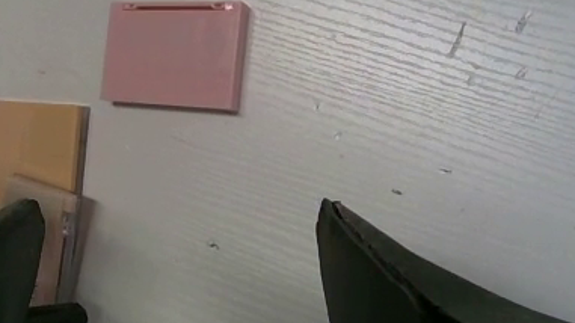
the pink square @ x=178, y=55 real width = 5 cm
